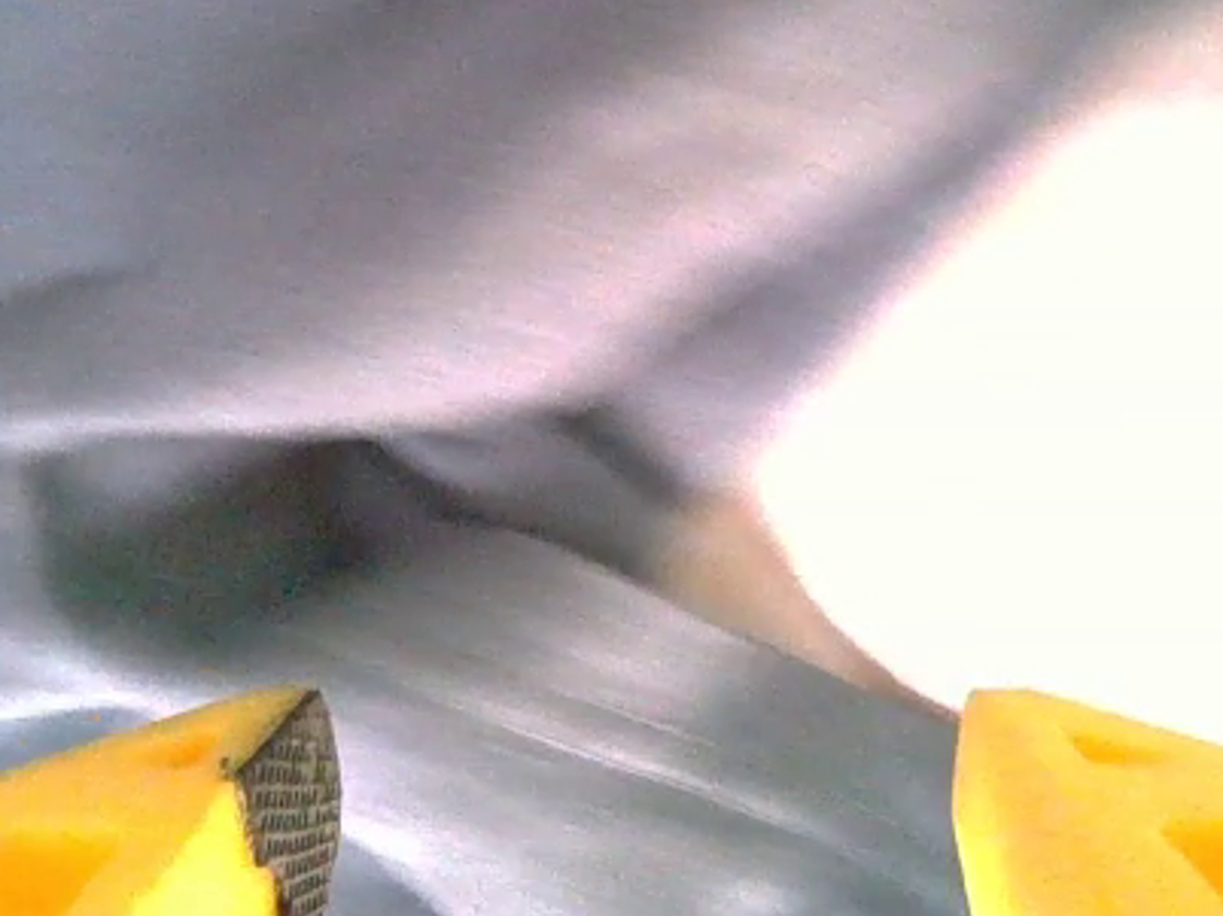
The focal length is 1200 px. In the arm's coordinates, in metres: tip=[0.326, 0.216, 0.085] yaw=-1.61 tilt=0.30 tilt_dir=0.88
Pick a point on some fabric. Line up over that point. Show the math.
Fabric: pixel (281, 10)
Spot straight below the gripper: (772, 408)
Error right in the image ≈ -0.069 m
Error up in the image ≈ 0.053 m
Image right, in the arm's axes = (cos(yaw), sin(yaw)) = (cos(-1.61), sin(-1.61)) = (-0.039, -0.999)
Image up, in the arm's axes = (-sin(yaw), cos(yaw)) = (0.999, -0.039)
Move = error right × image right + error up × image up = -0.069 × (-0.039, -0.999) + 0.053 × (0.999, -0.039) = (0.056, 0.067) m
Target = tip + move = (0.326, 0.216) + (0.056, 0.067) = (0.382, 0.283) m
Length of the move = √(0.056² + 0.067²) = 0.087 m
Lined up before moving (within 0.02 m)? 0.087 ≥ 0.02, so no
